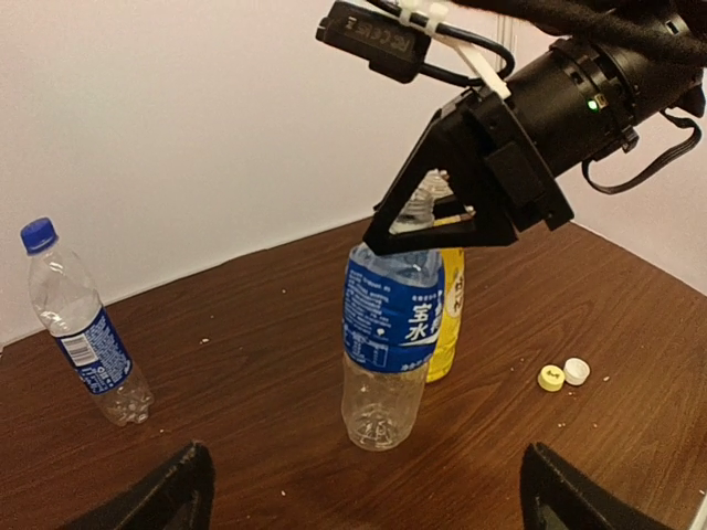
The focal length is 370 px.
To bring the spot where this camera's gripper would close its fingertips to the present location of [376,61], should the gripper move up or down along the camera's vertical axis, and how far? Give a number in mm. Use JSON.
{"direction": "up", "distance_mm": 154}

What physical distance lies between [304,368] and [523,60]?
2.712 ft

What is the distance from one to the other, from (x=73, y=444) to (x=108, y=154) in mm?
399

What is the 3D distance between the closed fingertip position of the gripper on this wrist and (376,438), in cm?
23.7

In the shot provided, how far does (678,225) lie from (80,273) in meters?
0.911

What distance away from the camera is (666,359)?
383 mm

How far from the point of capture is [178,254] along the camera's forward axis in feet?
1.889

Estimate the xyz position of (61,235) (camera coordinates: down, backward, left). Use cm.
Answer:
(-6.4, -44.4, 46.9)

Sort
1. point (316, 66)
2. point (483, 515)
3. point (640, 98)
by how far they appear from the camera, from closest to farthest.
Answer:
point (640, 98), point (483, 515), point (316, 66)

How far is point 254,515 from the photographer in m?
0.266

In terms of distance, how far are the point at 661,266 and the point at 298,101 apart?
772mm

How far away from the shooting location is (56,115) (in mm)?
369

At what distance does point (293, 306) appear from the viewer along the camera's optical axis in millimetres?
505

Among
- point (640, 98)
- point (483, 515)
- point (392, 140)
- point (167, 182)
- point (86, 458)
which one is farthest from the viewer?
point (392, 140)

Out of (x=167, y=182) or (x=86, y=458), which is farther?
(x=167, y=182)

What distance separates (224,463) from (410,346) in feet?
0.721

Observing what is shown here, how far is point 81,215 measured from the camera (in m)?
0.453

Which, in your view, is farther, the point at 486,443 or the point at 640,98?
the point at 486,443

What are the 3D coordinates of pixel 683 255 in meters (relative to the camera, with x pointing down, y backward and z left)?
(-0.042, -0.547, -0.632)

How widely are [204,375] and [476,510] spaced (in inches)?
12.74

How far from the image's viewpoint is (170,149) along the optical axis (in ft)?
1.622

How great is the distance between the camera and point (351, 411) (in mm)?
301

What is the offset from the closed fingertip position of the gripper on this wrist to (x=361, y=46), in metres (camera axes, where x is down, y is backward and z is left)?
(-0.159, -0.057, 0.002)

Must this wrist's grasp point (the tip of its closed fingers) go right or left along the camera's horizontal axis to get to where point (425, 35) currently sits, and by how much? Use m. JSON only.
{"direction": "right", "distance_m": 0.028}

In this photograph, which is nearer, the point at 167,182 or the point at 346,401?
the point at 346,401

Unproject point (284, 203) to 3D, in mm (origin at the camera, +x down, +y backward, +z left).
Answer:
(-130, -647, 141)

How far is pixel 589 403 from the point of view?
34.7 centimetres
